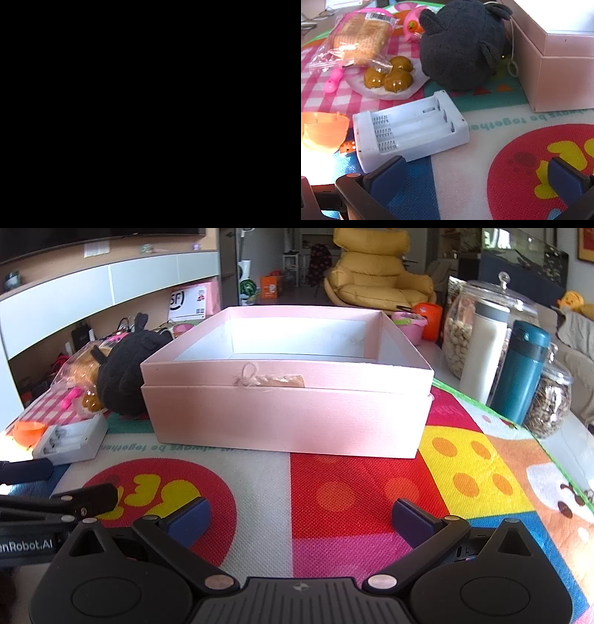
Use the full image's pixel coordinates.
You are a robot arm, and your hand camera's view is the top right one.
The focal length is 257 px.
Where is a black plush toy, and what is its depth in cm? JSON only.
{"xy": [461, 45], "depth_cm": 19.7}
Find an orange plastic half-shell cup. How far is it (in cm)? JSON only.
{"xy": [315, 129], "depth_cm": 15.2}
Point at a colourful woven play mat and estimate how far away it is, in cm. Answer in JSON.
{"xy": [509, 120], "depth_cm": 20.3}
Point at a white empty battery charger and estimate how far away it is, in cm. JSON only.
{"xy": [409, 129], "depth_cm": 17.5}
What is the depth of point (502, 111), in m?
0.212
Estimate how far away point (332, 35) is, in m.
0.233
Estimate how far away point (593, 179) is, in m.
0.093
